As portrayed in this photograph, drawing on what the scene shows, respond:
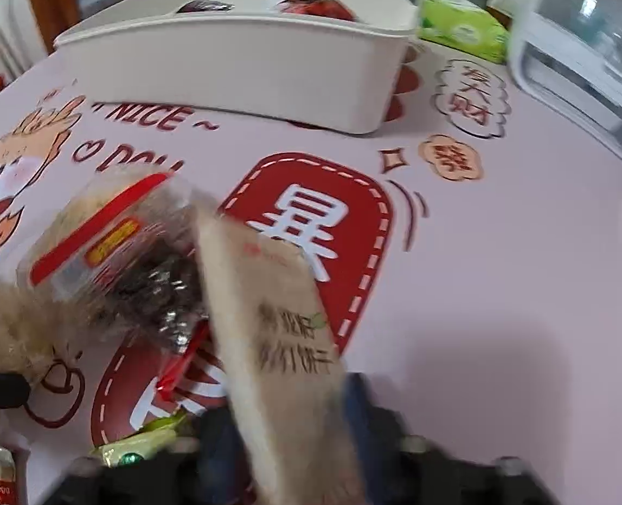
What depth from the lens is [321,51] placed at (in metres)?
0.176

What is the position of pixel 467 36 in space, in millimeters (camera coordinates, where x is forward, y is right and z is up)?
(366, 226, 320)

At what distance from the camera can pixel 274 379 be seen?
92 mm

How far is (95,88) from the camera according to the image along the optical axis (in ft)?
0.809

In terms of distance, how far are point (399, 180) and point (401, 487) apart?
18.3cm

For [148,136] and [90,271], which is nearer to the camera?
[90,271]

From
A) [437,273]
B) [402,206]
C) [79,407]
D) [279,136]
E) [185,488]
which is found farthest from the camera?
[279,136]

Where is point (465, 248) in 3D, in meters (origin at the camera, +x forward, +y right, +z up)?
(0.182, 0.091, 0.004)

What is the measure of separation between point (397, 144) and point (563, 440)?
0.222m

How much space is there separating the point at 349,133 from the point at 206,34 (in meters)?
0.123

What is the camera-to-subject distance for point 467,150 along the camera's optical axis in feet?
0.781

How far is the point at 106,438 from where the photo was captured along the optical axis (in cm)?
11.2

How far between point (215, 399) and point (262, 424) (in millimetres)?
57

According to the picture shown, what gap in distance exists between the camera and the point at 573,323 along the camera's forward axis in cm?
15.8

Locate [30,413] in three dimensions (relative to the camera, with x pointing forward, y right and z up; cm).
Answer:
(11.0, -14.7, -7.8)

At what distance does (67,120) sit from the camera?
0.840 feet

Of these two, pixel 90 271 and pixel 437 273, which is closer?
pixel 90 271

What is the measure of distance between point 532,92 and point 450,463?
1.514 feet

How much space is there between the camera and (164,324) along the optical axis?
0.405 feet

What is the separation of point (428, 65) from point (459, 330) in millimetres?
326

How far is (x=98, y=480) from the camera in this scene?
0.053 meters

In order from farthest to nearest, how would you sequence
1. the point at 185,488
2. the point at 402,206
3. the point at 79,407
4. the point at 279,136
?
the point at 279,136
the point at 402,206
the point at 79,407
the point at 185,488
